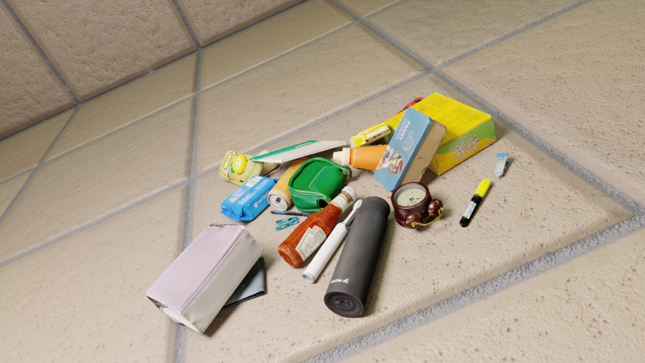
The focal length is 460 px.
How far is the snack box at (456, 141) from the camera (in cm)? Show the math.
Edge pixels: (386, 121), (496, 140)
True size parallel to the image plane ≈ 25.3 cm
Size in pixels = √((496 - 386)² + (140 - 121)²) = 112 px
Depth = focal length · true size / size in pixels = 460 · 25.3 / 112 = 103.9 cm
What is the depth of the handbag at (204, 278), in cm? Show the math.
Edge pixels: (247, 230), (169, 317)
True size parallel to the image plane ≈ 22.8 cm
Size in pixels = √((247 - 169)² + (317 - 230)²) = 117 px
Depth = focal length · true size / size in pixels = 460 · 22.8 / 117 = 89.6 cm
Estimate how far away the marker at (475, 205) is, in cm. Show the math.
Edge pixels: (488, 179), (461, 226)
True size parallel to the image plane ≈ 10.2 cm
Size in pixels = √((488 - 461)² + (226 - 179)²) = 54 px
Depth = focal length · true size / size in pixels = 460 · 10.2 / 54 = 86.9 cm
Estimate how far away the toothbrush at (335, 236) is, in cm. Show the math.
Edge pixels: (361, 199), (306, 281)
True size parallel to the image plane ≈ 19.6 cm
Size in pixels = √((361 - 306)² + (281 - 199)²) = 99 px
Depth = focal length · true size / size in pixels = 460 · 19.6 / 99 = 91.1 cm
